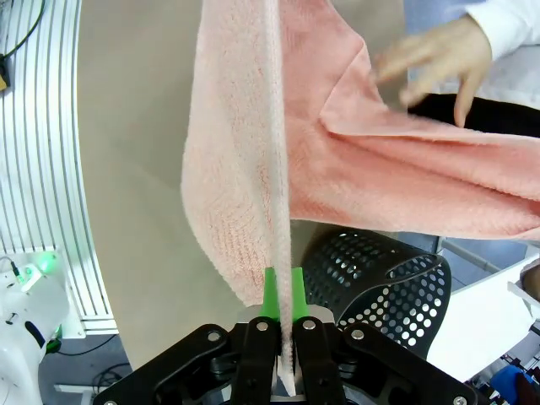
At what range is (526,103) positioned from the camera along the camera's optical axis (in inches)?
12.01

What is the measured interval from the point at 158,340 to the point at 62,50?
615mm

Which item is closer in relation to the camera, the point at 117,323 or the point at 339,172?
the point at 339,172

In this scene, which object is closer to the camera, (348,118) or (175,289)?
(348,118)

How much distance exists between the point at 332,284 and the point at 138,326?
36.7cm

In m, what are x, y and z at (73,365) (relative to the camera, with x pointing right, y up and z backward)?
(-1.188, -0.954, -1.390)

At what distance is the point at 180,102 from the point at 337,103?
241 millimetres

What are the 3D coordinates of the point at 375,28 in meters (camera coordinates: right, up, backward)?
(0.195, 0.335, -0.481)

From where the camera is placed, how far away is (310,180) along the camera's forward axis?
437mm

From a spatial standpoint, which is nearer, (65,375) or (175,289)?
(175,289)

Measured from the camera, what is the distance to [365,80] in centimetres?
44.2

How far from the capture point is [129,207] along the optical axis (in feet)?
1.50

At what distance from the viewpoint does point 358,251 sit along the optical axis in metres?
0.46

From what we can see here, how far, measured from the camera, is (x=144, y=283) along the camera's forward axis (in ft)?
1.62

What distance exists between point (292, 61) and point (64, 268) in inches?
24.50

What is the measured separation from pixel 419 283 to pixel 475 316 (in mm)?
589

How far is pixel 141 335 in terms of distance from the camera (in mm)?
518

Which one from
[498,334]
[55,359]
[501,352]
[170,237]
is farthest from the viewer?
[55,359]

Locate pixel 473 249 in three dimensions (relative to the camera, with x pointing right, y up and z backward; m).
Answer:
(1.463, -0.304, -1.863)

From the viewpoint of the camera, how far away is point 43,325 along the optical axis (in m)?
0.45

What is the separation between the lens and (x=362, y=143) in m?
0.41

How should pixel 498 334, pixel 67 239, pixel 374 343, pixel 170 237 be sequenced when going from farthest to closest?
pixel 498 334 → pixel 67 239 → pixel 170 237 → pixel 374 343

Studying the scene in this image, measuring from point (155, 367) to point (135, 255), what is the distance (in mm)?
444
